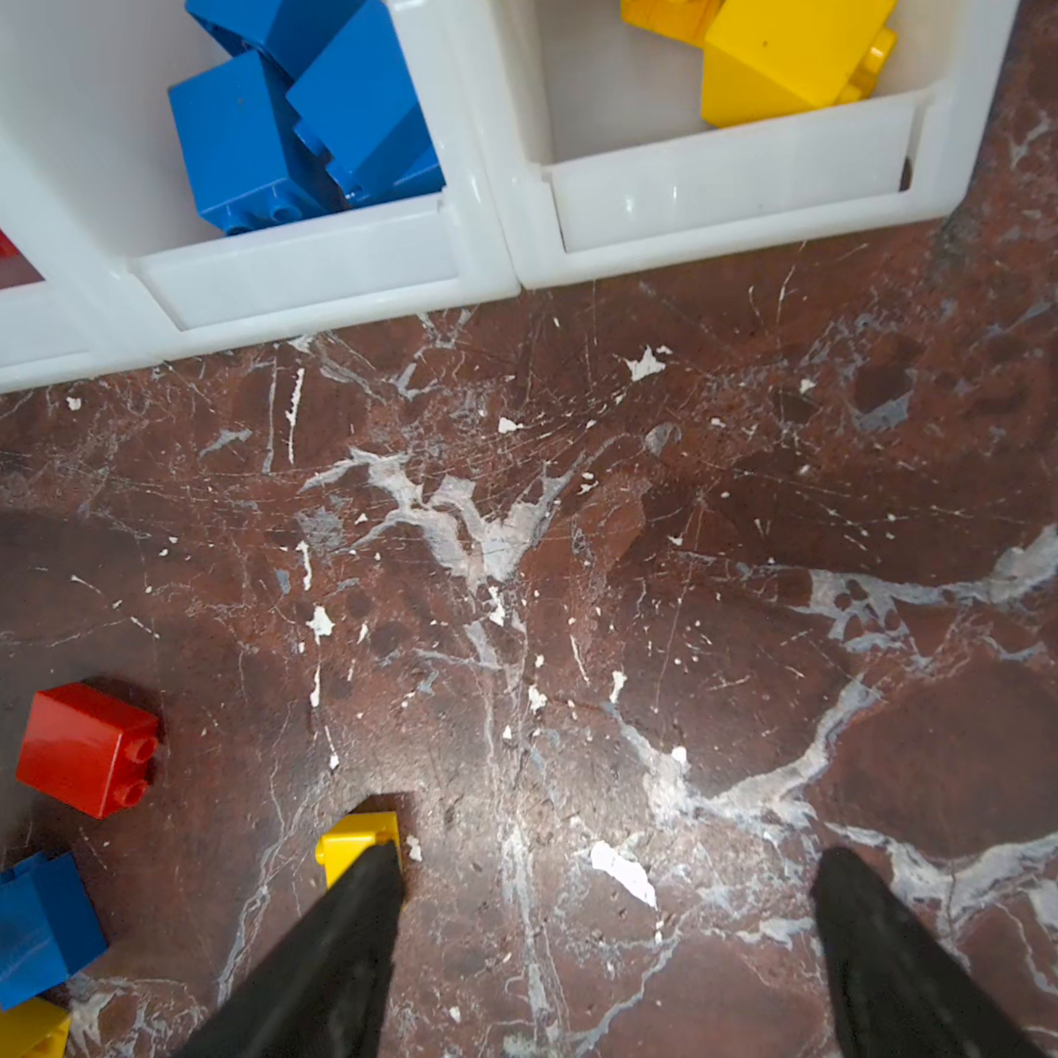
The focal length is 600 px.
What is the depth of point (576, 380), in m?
0.200
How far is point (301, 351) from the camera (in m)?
0.215
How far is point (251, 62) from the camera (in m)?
0.178
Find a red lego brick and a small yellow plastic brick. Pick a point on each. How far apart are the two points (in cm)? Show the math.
Red lego brick: pixel (89, 743), depth ≈ 21.1 cm
Small yellow plastic brick: pixel (794, 56), depth ≈ 15.6 cm
Gap across the image ≈ 29.7 cm
Depth gap = 21.1 − 15.6 = 5.5 cm
Straight-line distance = √(gap across the image² + depth gap²) = √(29.7² + 5.5²) = 30.2 cm
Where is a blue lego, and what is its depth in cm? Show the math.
Pixel: (36, 931)
Edges: (11, 870), (56, 984)
Span in the image = √((56 − 11)² + (984 − 870)²) = 123 px
Real span ≈ 4.2 cm
Depth = focal length × real span ÷ span in the image = 600 × 4.2 ÷ 123 = 20.5 cm
